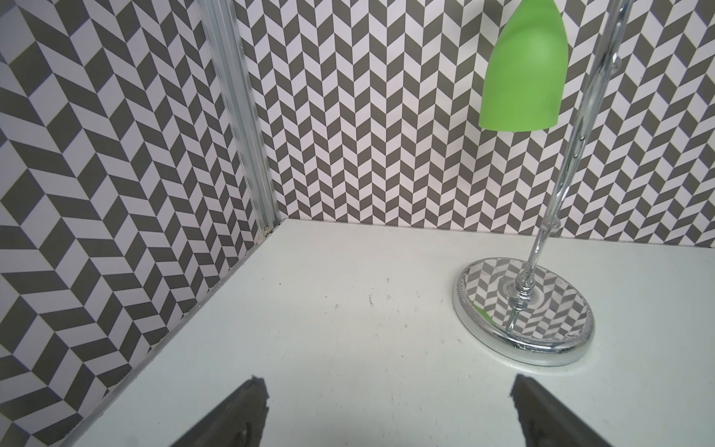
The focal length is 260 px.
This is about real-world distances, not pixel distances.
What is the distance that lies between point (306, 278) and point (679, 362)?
0.42m

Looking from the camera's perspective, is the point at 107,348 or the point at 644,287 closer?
the point at 107,348

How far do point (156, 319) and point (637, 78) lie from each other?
69.4 centimetres

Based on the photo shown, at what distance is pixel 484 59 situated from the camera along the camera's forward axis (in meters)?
0.36

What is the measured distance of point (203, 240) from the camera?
1.320 ft

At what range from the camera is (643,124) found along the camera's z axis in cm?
34.3

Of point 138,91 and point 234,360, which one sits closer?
point 234,360

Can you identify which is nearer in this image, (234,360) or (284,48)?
(234,360)

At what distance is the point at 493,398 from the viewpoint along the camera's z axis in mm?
207

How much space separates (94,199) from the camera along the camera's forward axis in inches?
10.74

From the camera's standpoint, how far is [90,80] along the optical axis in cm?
27.1

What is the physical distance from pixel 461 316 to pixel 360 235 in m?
0.22

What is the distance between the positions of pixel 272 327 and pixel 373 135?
12.22 inches

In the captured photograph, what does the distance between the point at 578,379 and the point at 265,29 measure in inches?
21.67

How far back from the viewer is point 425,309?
0.30m

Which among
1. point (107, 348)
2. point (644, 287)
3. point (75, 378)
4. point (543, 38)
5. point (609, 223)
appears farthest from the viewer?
point (609, 223)

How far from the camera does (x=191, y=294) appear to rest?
38.1 centimetres

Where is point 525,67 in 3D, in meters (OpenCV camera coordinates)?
(0.168, -0.144, 0.249)

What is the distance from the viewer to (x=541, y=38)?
0.23 m

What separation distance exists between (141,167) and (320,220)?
26.2cm

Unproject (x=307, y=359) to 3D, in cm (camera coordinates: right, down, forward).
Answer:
(-4.8, 12.8, 25.4)

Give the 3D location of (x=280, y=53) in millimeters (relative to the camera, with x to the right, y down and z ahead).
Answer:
(-111, -236, 408)

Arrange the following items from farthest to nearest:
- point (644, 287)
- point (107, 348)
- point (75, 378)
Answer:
point (644, 287) > point (107, 348) > point (75, 378)
